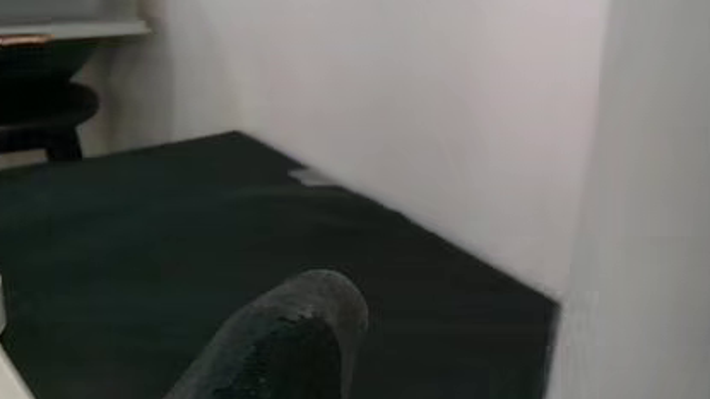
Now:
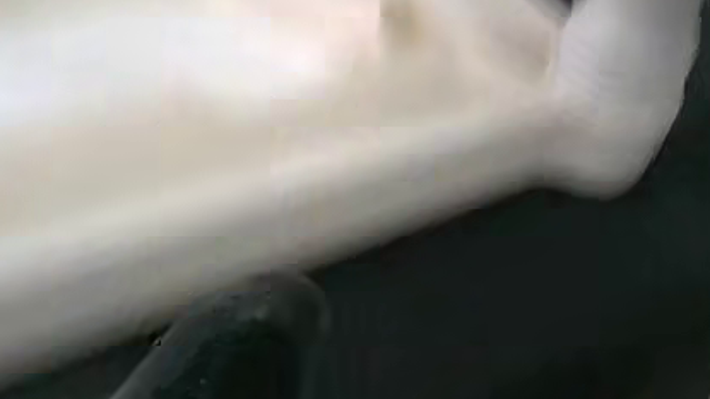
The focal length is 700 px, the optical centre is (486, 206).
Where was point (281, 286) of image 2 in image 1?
on the gripper
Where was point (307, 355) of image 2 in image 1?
on the gripper
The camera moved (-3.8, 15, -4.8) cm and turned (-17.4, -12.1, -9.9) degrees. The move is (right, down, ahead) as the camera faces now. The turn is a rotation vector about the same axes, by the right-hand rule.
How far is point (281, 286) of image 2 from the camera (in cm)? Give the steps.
In image 1: it moves with the camera, so can't triangulate
Estimated depth ≈ 9.1 cm
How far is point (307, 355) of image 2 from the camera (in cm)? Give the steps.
In image 1: it moves with the camera, so can't triangulate
Estimated depth ≈ 8.6 cm
